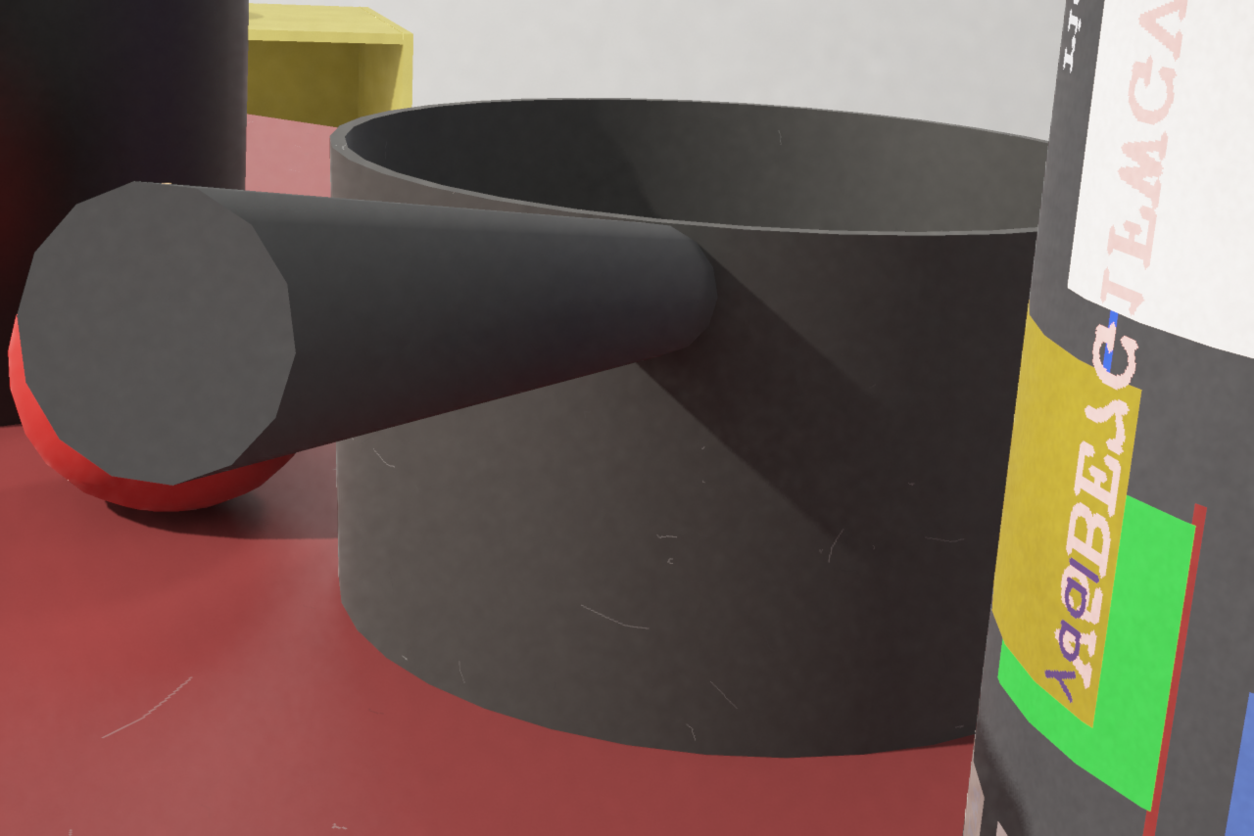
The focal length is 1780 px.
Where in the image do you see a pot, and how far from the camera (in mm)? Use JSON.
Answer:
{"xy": [625, 501], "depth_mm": 304}

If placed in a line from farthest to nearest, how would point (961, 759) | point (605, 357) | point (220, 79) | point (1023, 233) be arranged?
point (220, 79), point (961, 759), point (1023, 233), point (605, 357)

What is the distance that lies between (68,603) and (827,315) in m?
0.173

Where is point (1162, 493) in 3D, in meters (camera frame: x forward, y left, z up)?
(0.136, -0.041, -0.006)

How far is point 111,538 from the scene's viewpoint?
1.309 ft

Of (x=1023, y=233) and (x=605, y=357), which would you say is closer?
(x=605, y=357)

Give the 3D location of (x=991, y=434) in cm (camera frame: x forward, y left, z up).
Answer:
(30.8, -6.3, -0.3)

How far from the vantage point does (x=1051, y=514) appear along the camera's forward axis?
150mm

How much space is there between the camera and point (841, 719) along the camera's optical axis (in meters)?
0.316

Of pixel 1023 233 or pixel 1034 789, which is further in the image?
pixel 1023 233

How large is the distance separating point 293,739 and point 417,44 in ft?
9.681

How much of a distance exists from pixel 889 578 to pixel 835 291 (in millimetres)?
53

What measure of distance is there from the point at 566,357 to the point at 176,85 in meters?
0.314

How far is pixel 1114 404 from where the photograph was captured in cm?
14.0

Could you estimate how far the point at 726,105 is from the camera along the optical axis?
17.54 inches

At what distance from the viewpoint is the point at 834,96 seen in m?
3.404

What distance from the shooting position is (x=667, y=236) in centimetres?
27.1

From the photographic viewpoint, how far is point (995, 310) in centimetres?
29.9
